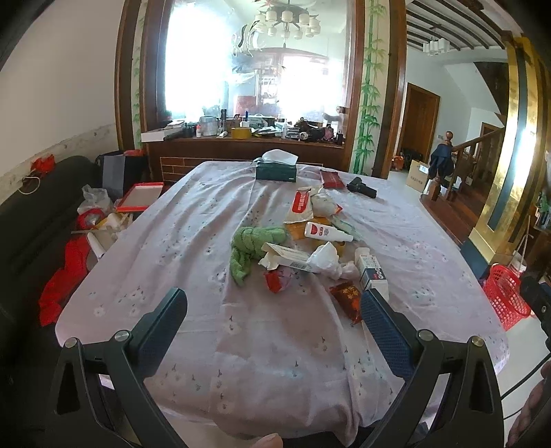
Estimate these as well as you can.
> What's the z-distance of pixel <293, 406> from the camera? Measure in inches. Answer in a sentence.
In this image, the depth of pixel <293, 406> is roughly 7.1 inches.
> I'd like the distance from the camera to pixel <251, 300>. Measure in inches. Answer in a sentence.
Pixel <251, 300> is at a depth of 12.6 inches.
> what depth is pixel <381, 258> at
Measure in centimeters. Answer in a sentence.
Relative to the camera, pixel <381, 258> sits at a depth of 42.4 centimeters.
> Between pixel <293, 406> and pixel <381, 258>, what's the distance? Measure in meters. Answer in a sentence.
The distance separating pixel <293, 406> and pixel <381, 258> is roughly 0.353 meters.
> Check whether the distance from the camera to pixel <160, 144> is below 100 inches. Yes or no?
Yes.
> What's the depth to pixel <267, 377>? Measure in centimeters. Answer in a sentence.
From the viewpoint of this photo, pixel <267, 377> is 21.2 centimeters away.
